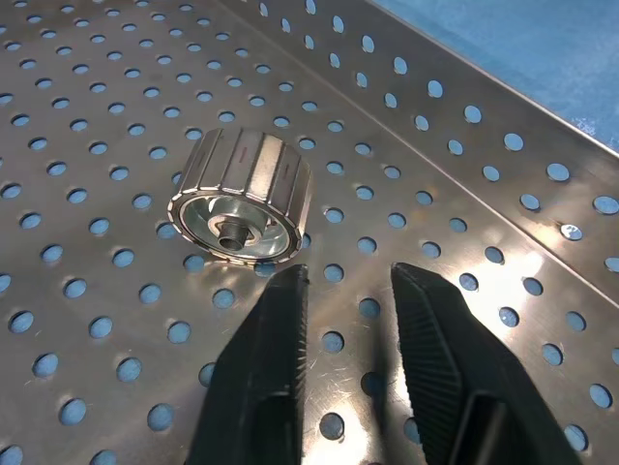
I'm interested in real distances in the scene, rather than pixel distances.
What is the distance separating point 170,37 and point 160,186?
0.083 meters

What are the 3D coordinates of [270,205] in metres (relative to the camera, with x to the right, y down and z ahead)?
(-0.008, -0.006, 0.097)

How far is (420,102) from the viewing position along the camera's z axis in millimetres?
143

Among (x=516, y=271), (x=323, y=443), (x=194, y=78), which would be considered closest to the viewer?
(x=323, y=443)

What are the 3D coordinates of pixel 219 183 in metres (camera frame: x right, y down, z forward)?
(-0.021, -0.012, 0.096)

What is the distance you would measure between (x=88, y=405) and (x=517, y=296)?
0.128 metres

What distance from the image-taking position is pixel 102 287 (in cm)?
11.3

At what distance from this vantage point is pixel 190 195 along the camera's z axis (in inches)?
3.86

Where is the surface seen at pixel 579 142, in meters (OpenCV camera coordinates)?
(0.087, -0.028, 0.118)

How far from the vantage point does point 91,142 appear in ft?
0.454

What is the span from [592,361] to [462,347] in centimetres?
7.6

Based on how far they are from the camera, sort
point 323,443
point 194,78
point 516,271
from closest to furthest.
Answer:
point 323,443 < point 516,271 < point 194,78

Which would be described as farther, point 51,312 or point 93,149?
point 93,149

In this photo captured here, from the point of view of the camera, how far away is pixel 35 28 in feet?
0.549

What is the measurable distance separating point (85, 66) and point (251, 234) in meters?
0.116

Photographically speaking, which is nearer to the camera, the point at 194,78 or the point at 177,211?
the point at 177,211

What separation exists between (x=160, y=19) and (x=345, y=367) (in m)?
0.173

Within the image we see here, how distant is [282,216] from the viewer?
0.099 metres

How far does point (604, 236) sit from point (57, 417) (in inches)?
6.64

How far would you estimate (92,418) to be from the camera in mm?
96

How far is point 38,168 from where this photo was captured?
13.1 centimetres

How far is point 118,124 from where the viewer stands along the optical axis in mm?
144

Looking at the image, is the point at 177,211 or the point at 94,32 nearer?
the point at 177,211
